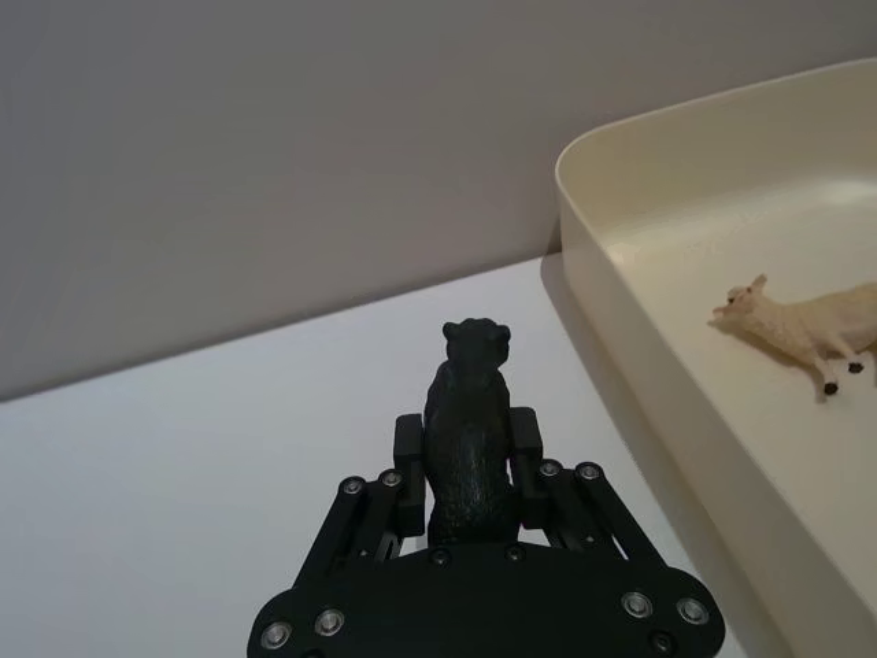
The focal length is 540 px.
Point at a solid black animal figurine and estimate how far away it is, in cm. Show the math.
Position in the image: (470, 440)
Opposite edges: (424, 433), (511, 429)
Size in pixels = √((511 − 424)² + (433 − 429)²) = 87 px
Actual size ≈ 2.5 cm
Depth = focal length × actual size / size in pixels = 540 × 2.5 / 87 = 15.5 cm
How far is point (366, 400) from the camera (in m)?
0.289
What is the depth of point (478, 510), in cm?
14.0
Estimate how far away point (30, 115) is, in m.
0.223
